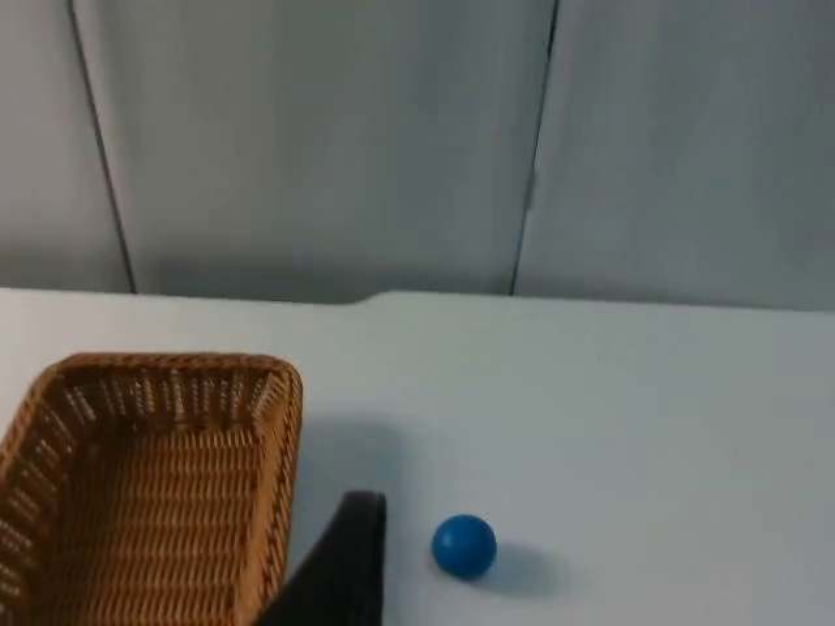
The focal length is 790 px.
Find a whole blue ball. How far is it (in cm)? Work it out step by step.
Pixel: (463, 545)
Edges: (433, 536), (495, 557)
Apparent size = √((495 − 433)² + (557 − 536)²) = 65 px
True size ≈ 4.3 cm
Depth = focal length × true size / apparent size = 790 × 4.3 / 65 = 52.3 cm
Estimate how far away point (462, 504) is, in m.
0.591
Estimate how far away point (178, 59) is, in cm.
68.6
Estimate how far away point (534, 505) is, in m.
0.592
